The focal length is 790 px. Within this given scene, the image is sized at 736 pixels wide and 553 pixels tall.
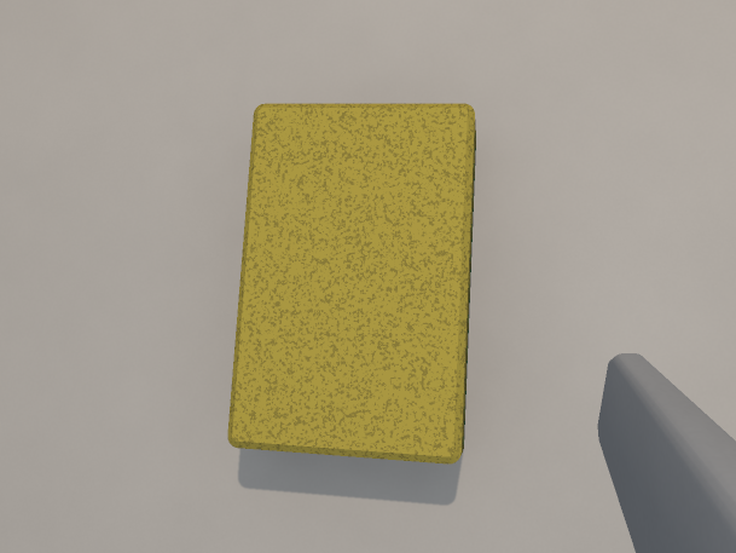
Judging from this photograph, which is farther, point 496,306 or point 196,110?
point 196,110

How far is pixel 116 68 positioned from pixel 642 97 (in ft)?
0.560

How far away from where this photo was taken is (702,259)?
0.229 m

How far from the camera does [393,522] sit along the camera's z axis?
232 mm

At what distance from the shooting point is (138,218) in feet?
0.846

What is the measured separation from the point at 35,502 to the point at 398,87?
174mm

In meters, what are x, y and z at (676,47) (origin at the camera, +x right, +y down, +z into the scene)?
(0.093, -0.069, 0.239)

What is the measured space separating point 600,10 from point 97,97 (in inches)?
6.53

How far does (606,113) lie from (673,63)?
0.025 metres

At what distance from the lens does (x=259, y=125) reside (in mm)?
230

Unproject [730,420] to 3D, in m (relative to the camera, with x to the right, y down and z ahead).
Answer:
(0.101, 0.040, 0.222)

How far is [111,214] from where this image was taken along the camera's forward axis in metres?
0.259

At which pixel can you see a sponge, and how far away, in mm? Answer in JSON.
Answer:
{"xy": [355, 281], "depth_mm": 219}

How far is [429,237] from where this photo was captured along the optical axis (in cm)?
21.7

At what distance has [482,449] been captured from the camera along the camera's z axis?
9.09 inches

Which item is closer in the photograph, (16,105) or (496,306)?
(496,306)

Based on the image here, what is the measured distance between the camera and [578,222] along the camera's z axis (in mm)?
236
